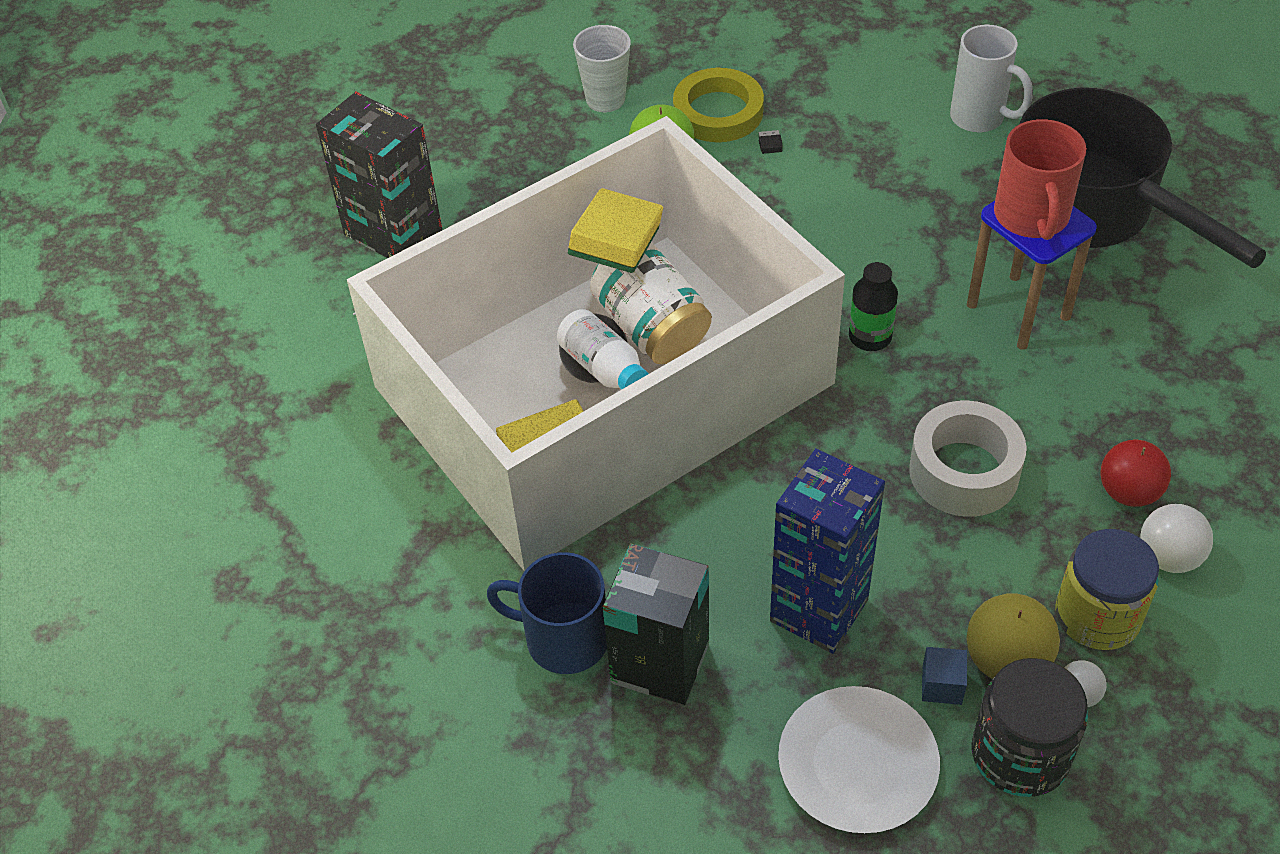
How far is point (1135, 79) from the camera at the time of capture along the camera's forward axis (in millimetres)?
2007

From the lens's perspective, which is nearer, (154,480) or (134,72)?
(154,480)

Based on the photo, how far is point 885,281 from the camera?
1.675m

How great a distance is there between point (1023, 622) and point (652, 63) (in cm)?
95.4

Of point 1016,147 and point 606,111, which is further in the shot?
point 606,111

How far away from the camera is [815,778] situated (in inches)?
56.39

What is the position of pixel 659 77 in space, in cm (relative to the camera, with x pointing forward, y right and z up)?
(204.3, 2.5, 44.7)

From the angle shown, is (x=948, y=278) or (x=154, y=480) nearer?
(x=154, y=480)

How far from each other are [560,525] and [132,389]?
530mm

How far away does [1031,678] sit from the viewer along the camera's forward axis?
1.376m

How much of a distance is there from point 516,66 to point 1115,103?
2.457 feet

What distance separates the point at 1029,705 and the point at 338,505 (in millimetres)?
720

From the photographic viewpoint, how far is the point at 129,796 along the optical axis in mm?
1452

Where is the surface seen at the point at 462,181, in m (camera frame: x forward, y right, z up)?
(1.937, -0.215, 0.298)

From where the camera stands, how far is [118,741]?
1.486m

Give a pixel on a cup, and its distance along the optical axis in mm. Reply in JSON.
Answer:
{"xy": [603, 65], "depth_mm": 1934}

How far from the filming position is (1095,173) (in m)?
1.899

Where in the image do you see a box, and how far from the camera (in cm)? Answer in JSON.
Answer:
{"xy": [824, 549], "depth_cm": 139.3}

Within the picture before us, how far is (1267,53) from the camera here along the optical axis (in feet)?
6.654
